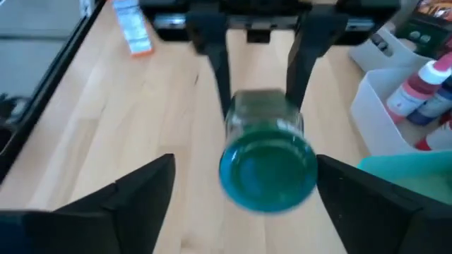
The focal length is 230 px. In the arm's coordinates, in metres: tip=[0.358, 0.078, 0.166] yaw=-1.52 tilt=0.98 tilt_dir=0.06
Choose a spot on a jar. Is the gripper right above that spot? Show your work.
Jar: pixel (269, 161)
Going straight down, the gripper lands at: (246, 164)
Error right in the image ≈ 0.008 m
Error up in the image ≈ -0.005 m
Image right, in the arm's axes = (cos(yaw), sin(yaw)) = (cos(-1.52), sin(-1.52)) = (0.051, -0.999)
Image up, in the arm's axes = (-sin(yaw), cos(yaw)) = (0.999, 0.051)
Move = error right × image right + error up × image up = 0.008 × (0.051, -0.999) + (-0.005) × (0.999, 0.051) = (-0.005, -0.008) m
New position = tip + move = (0.358, 0.078) + (-0.005, -0.008) = (0.353, 0.070) m
Distance to move = √((-0.005)² + (-0.008)²) = 0.009 m
Lined up (within 0.02 m)? 0.009 < 0.02, so yes
